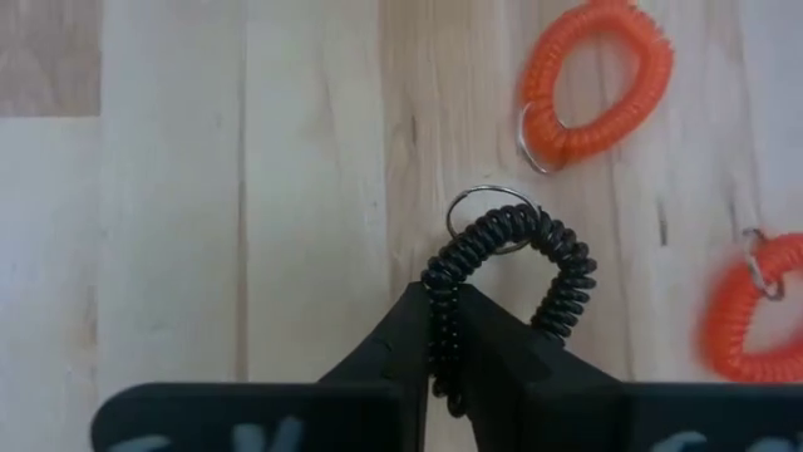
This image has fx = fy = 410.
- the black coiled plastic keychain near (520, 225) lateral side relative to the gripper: Right.
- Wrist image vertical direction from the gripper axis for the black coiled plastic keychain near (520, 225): Up.
